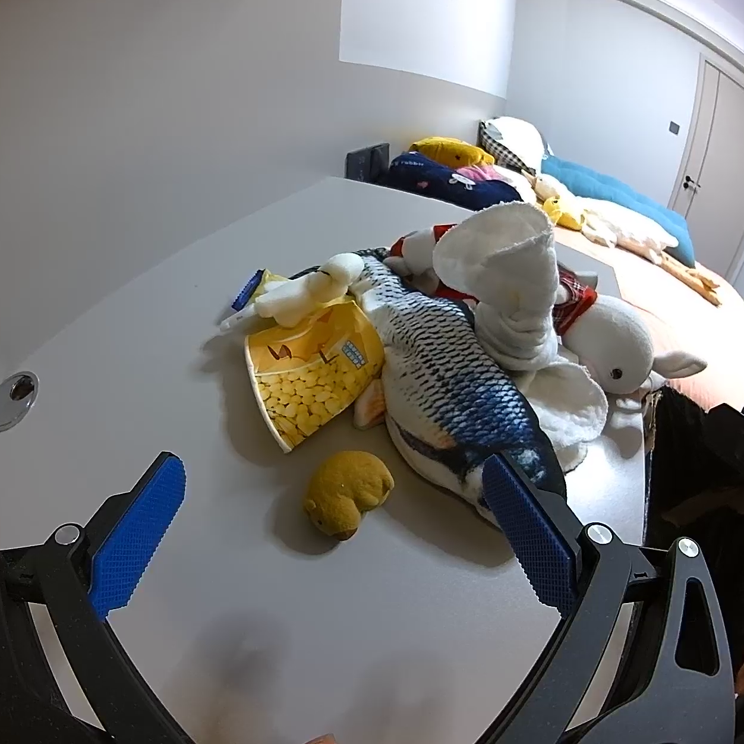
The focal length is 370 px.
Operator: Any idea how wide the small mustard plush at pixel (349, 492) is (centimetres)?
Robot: around 4.6 cm
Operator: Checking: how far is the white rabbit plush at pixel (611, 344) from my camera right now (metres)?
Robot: around 0.207 m
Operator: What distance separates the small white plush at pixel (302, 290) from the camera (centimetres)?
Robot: around 23.5 cm
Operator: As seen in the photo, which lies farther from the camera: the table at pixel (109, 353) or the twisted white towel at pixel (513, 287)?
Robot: the table
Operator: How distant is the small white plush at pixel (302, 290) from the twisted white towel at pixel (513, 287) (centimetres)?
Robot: around 13.1 cm
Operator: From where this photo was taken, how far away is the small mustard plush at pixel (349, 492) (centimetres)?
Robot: around 16.6 cm
